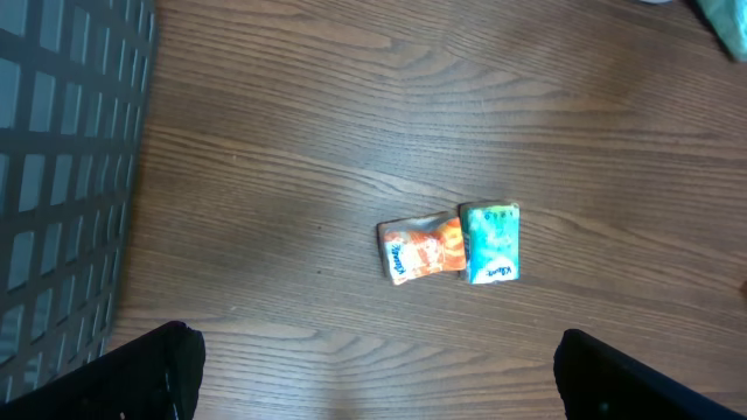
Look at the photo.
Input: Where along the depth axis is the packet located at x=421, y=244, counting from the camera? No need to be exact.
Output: 34 cm, roughly.
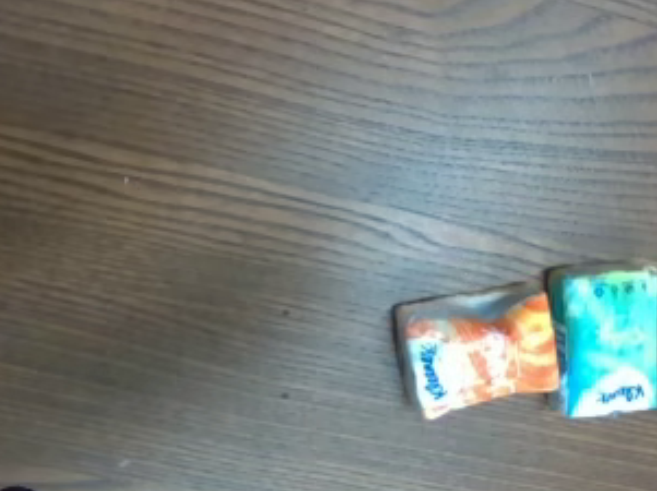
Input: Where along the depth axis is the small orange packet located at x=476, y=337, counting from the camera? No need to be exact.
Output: 34 cm, roughly.
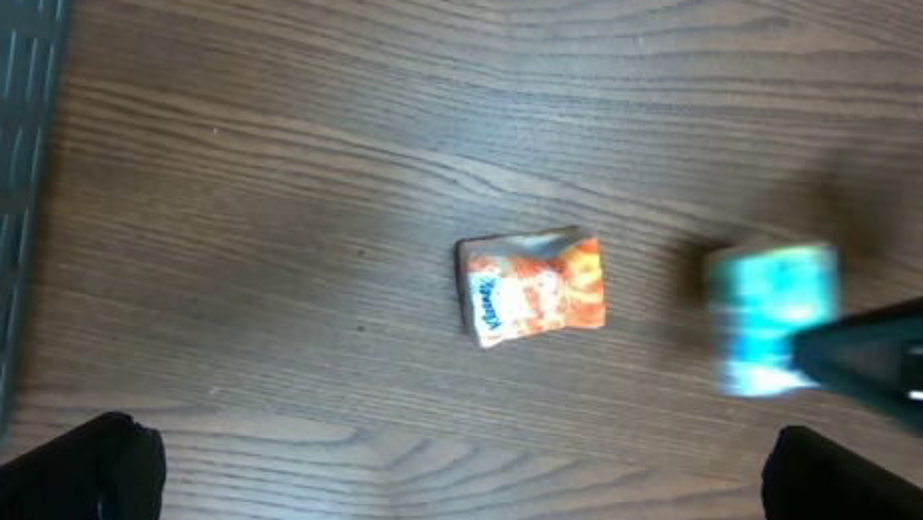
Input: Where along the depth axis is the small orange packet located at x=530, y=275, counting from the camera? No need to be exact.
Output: 34 cm, roughly.
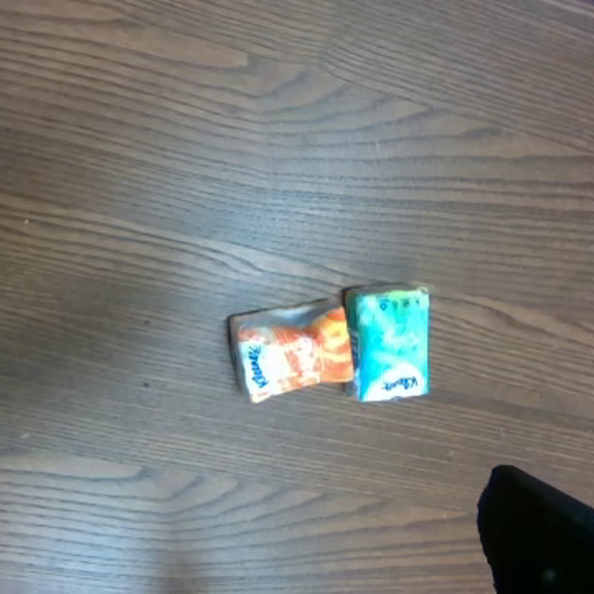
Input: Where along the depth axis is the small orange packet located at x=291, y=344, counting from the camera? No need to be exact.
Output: 34 cm, roughly.
